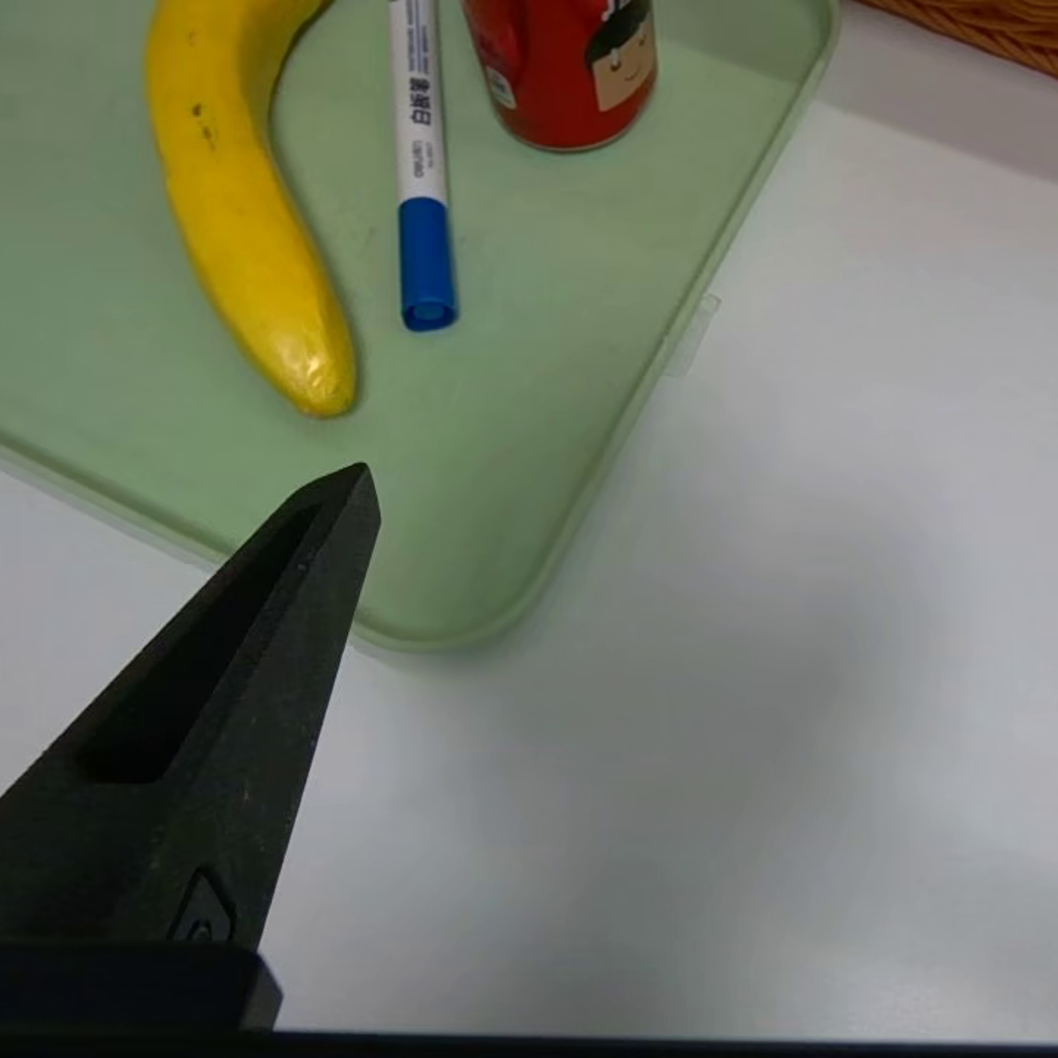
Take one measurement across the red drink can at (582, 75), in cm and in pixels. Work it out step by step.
Real span ≈ 5.3 cm
Endpoints: (484, 75), (656, 75)
Apparent span = 656 - 484 = 172 px
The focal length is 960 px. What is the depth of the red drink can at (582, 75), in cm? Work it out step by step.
Distance from the camera = focal length · real span / apparent span = 960 · 5.3 / 172 = 29.6 cm
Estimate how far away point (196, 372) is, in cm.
28.8
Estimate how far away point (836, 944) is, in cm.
23.2
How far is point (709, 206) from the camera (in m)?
0.304
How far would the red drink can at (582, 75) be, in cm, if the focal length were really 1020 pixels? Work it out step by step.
Distance from the camera = focal length · real span / apparent span = 1020 · 5.3 / 172 = 31.4 cm
